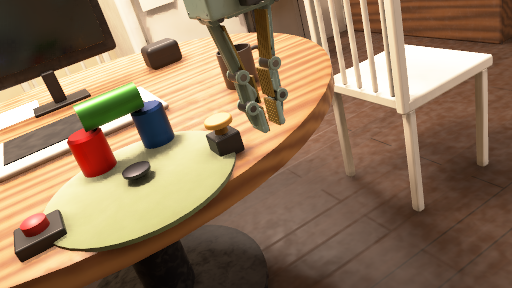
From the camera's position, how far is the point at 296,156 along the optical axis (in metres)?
2.207

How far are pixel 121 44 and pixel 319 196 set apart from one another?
6.614ft

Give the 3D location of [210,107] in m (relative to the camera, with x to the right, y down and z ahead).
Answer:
(-0.109, -0.088, 1.019)

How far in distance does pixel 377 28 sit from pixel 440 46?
2.417 feet

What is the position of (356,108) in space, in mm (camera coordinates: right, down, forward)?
(597, -211, 2517)

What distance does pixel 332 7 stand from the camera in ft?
4.836

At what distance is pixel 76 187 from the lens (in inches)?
31.65

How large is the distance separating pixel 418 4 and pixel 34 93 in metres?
2.722

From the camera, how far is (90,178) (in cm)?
82.3

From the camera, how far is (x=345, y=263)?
1476 mm

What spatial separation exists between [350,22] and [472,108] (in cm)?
110.6

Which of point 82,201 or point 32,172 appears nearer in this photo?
point 82,201

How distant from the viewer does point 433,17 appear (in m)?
3.123

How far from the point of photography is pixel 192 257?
5.376ft

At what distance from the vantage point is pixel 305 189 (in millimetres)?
1927

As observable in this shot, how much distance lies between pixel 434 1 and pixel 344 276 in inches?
94.84

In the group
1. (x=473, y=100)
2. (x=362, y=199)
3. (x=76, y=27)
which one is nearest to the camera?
(x=76, y=27)

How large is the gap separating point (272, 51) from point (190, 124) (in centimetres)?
38.8

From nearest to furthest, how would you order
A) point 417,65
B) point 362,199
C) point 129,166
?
point 129,166 < point 417,65 < point 362,199

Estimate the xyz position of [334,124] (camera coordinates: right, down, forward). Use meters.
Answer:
(0.447, -0.111, 2.411)

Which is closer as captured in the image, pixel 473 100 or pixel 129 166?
pixel 129 166

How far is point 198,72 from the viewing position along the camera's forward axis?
4.317 ft

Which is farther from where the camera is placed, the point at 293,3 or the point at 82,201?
the point at 293,3
